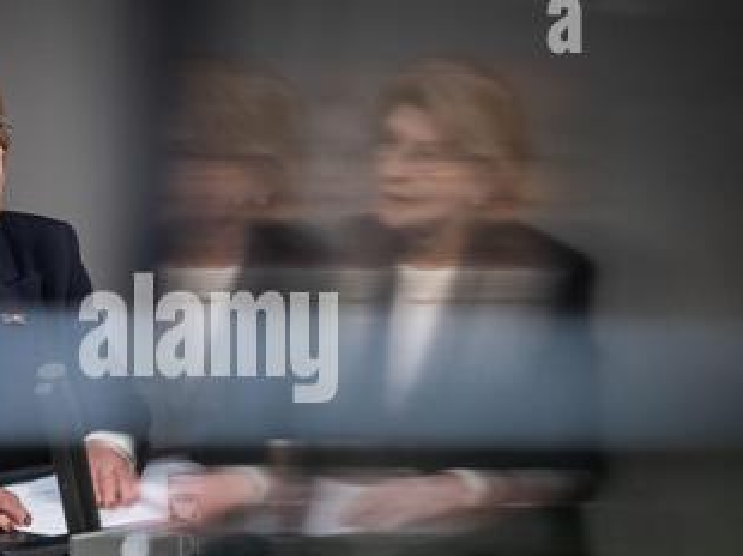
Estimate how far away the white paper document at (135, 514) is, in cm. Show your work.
Edge pixels: (7, 490), (167, 478)
Real size across the line of sight: about 24.0 cm
Size in the image = sqrt((167 - 7)^2 + (490 - 478)^2) = 160 px
Focal length: about 3710 px
Depth = focal length * real size / size in the image = 3710 * 24.0 / 160 = 556.5 cm
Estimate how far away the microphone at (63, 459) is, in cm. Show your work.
Edge pixels: (49, 362), (85, 533)
Real size across the line of sight: about 24.6 cm
Size in the image = sqrt((85 - 49)^2 + (533 - 362)^2) = 175 px
Depth = focal length * real size / size in the image = 3710 * 24.6 / 175 = 521.5 cm
